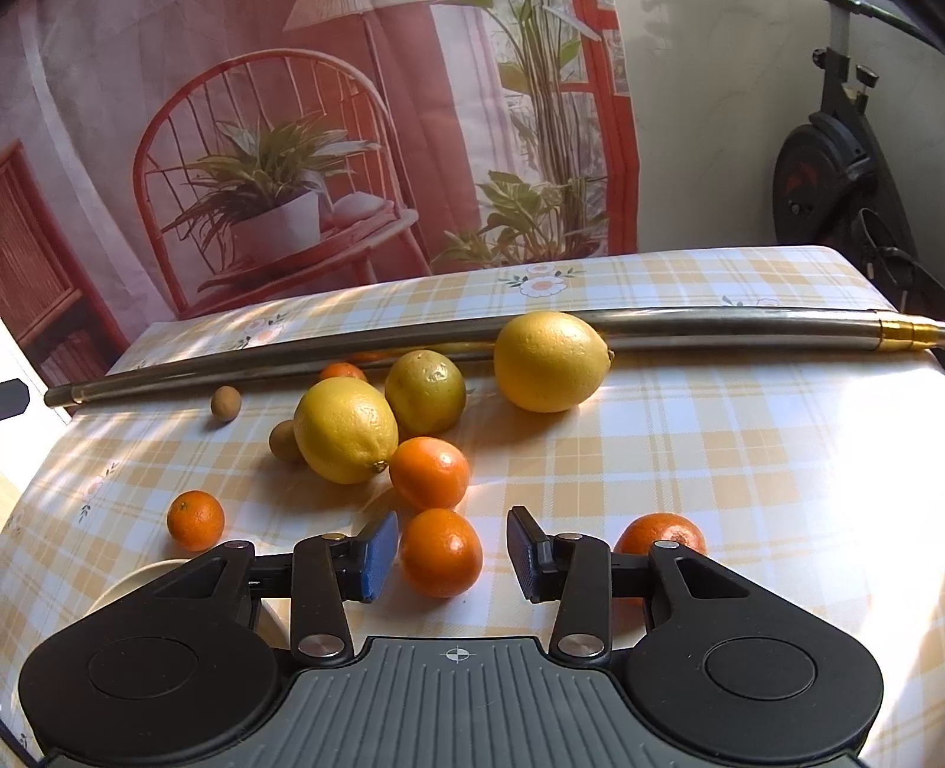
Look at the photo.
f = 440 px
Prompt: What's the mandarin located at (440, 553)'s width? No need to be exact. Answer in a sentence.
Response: I'd say 35 millimeters.

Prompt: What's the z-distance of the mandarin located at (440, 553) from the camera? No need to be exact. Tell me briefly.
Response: Approximately 172 millimeters.

